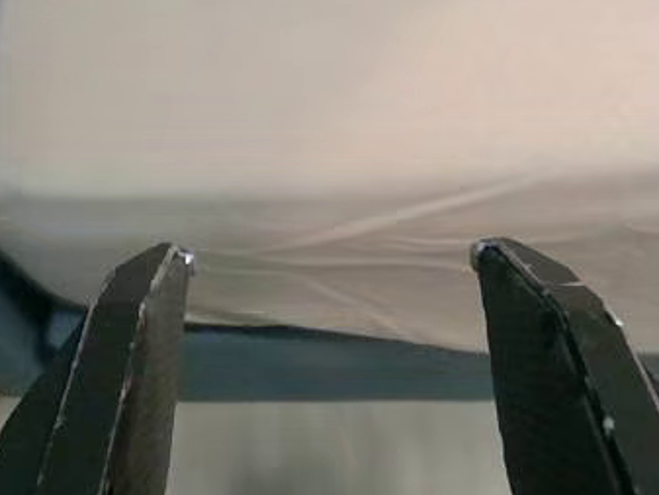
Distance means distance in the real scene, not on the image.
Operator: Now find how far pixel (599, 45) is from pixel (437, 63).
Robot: 97 millimetres.
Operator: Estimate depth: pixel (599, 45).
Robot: 483 millimetres.
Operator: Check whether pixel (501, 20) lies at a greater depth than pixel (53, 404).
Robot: Yes.
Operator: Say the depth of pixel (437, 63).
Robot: 495 millimetres.
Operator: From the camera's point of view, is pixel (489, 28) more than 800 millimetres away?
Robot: No.
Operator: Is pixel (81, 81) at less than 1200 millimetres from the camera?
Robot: Yes.
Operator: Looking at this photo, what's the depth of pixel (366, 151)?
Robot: 473 millimetres.
